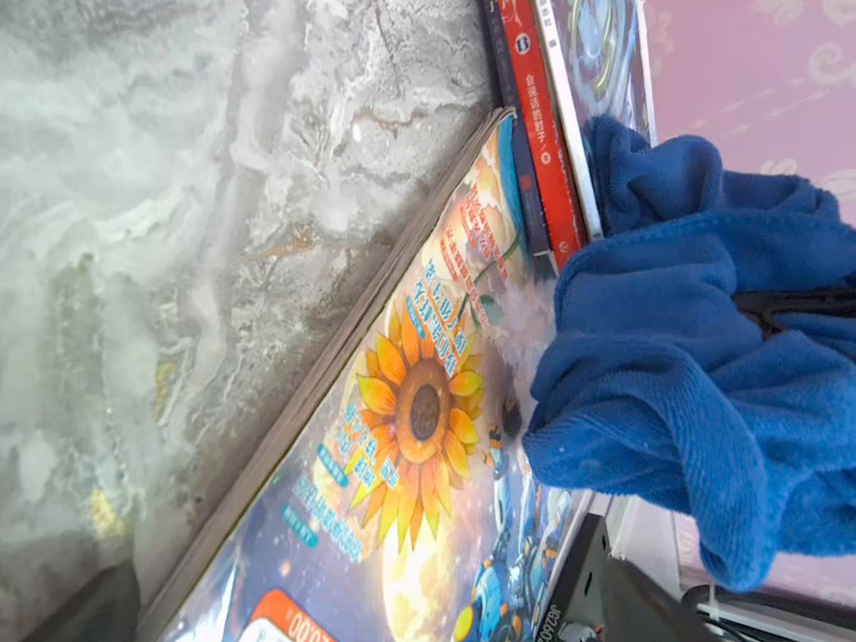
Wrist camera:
1. Does dragging the cloth at x=686, y=413 rightward take it away from the middle of the image?
yes
2. Suppose you stand behind the camera facing the same way. Which shoulder, left or right, is the cloth at x=686, y=413 closer to?
right
